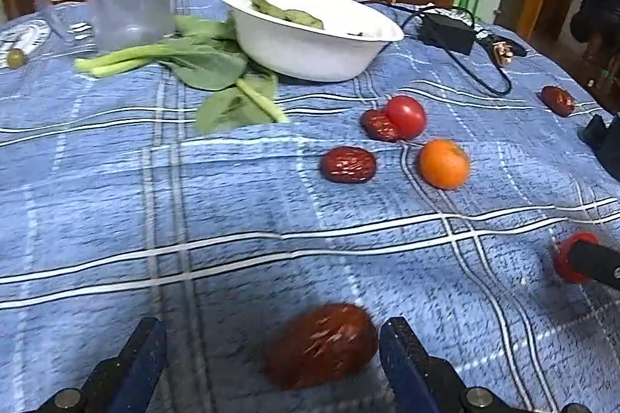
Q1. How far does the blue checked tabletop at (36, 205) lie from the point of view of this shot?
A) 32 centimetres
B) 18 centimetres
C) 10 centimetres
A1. B

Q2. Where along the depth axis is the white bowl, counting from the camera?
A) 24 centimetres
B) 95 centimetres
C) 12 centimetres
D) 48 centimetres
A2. A

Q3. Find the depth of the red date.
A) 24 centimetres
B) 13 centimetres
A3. B

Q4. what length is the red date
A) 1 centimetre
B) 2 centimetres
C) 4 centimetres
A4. C

